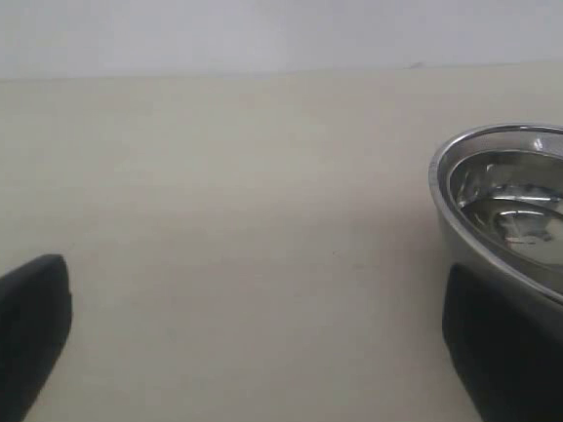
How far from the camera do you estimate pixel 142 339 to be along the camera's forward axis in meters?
0.31

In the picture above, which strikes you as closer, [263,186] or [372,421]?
[372,421]

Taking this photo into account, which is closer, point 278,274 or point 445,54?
point 278,274

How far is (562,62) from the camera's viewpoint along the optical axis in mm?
736

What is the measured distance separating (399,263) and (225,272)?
132 mm

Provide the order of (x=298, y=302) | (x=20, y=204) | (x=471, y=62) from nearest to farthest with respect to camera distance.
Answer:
(x=298, y=302)
(x=20, y=204)
(x=471, y=62)

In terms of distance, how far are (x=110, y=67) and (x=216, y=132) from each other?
21.7 cm

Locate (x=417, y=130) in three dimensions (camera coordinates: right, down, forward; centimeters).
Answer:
(15.5, -9.3, 55.0)

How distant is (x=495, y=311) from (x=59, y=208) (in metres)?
0.39

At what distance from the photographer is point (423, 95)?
0.63m

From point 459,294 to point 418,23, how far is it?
0.64 meters

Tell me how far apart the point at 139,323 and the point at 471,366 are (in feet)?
0.85

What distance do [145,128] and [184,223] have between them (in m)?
0.18

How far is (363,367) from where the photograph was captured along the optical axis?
0.30 m

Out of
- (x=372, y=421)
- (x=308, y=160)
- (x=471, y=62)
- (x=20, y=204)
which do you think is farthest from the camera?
(x=471, y=62)

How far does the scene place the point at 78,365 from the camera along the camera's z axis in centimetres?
29.4

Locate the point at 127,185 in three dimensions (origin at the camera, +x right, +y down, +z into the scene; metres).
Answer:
(-0.143, -0.024, 0.442)

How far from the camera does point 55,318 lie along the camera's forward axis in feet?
0.33

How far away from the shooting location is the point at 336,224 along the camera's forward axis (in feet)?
1.34

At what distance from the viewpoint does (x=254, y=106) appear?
0.59m

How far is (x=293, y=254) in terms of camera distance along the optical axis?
37.7 centimetres

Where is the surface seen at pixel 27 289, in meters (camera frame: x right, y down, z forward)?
(-0.049, 0.015, 0.094)

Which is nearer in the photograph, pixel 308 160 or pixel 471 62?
pixel 308 160
